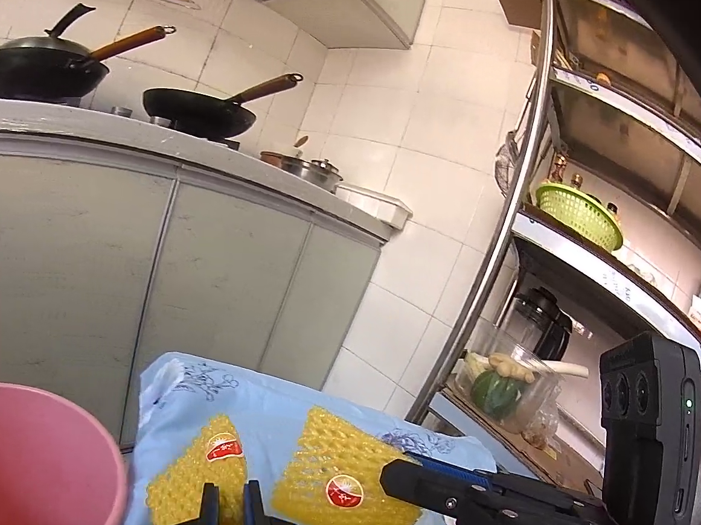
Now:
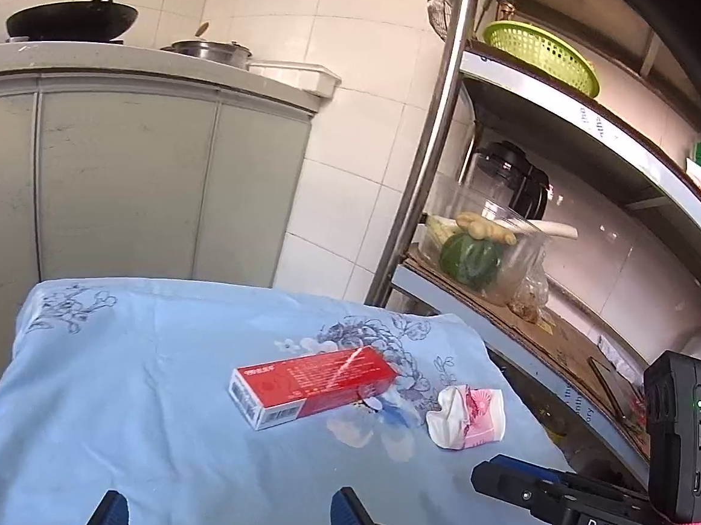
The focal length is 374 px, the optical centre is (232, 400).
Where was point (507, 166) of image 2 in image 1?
[539, 311]
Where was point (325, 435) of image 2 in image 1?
hidden
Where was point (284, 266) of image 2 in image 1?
[334, 377]
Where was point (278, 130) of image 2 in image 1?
[353, 253]
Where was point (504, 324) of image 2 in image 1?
[515, 448]
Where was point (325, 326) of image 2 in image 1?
[379, 433]
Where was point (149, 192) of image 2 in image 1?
[241, 291]
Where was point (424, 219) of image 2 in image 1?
[463, 355]
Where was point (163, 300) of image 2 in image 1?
[270, 393]
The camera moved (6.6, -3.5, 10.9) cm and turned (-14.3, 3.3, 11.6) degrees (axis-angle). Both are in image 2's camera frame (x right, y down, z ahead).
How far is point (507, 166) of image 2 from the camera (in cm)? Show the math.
Same point in image 1: (539, 311)
Lens distortion: too large to triangulate
Estimated depth ≈ 46.3 cm
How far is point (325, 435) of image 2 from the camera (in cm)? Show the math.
Same point in image 1: hidden, so can't triangulate
Estimated depth ≈ 25.6 cm
